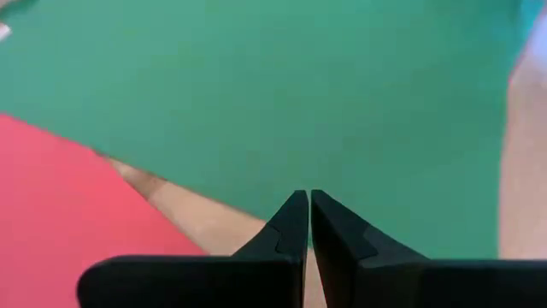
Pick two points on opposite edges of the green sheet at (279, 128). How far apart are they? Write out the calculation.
Physical span ≈ 25.0 cm
Edge pixels: (47, 128), (502, 128)
Span in the image = 502 - 47 = 455 px
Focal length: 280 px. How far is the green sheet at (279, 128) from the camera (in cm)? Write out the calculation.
Distance = focal length * physical span / span in the image = 280 * 25.0 / 455 = 15.4 cm
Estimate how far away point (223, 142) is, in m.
0.146
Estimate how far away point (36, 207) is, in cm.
13.0
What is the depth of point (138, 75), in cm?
16.3
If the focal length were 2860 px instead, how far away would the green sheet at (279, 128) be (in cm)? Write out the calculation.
Distance = focal length * physical span / span in the image = 2860 * 25.0 / 455 = 157.1 cm
